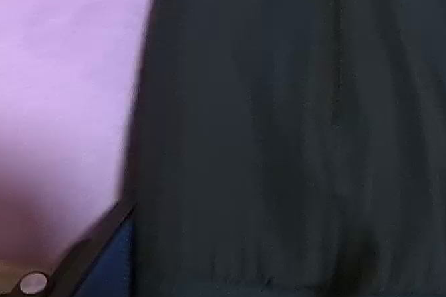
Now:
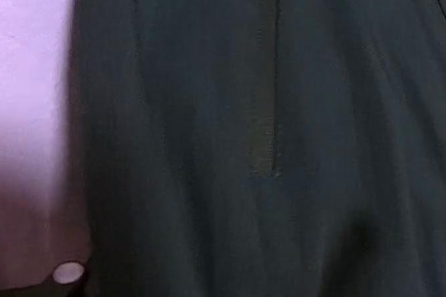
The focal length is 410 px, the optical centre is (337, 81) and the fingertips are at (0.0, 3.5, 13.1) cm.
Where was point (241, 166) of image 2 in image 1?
[310, 110]
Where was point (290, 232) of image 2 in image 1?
[345, 171]
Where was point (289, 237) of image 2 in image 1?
[344, 174]
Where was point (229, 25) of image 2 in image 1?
[301, 12]
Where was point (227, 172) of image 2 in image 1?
[299, 115]
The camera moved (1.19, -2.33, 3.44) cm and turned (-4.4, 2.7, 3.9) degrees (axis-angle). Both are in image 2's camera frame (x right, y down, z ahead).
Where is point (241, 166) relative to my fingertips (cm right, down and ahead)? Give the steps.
In image 1: (310, 110)
Lens distortion: small
With the camera's turn undone = (310, 110) rotated by (4.4, -2.7, -3.9) degrees = (292, 81)
Parallax in y = 81 - 166 = -85 px
Pixels from centre = 81 - 81 = 0 px
Depth = (focal length * move down - pixels from centre * move ahead) / parallax = (410 * (-2.33) - 0 * 3.44) / (-85) = (-955.3 - 0) / (-85) = -955.3 / (-85) = 11.2 cm
Right of the camera = (x - centre x) * depth / focal length = (241 - 337) * 11.2 / 410 = -2.6 cm
Down from the camera = (y - centre y) * depth / focal length = (166 - 81) * 11.2 / 410 = 2.3 cm
From the fingertips = (right, down, depth) - fingertips = (-2.6, 2.3, 11.2) - (0.0, 3.5, 13.1) = (-2.6, -1.2, -1.9) cm
Between the fingers? maybe
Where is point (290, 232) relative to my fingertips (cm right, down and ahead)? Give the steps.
In image 1: (345, 171)
Lens distortion: small
With the camera's turn undone = (345, 171) rotated by (4.4, -2.7, -3.9) degrees = (331, 138)
Parallax in y = 138 - 232 = -94 px
Pixels from centre = 138 - 81 = 57 px
Depth = (focal length * move down - pixels from centre * move ahead) / parallax = (410 * (-2.33) - 57 * 3.44) / (-94) = (-955.3 - 196.08) / (-94) = -1151.38 / (-94) = 12.2 cm
Right of the camera ≈ -1.5 cm
Down from the camera ≈ 4.8 cm
From the fingertips = (right, down, depth) - fingertips = (-1.5, 4.8, 12.2) - (0.0, 3.5, 13.1) = (-1.5, 1.3, -0.9) cm
Between the fingers? maybe
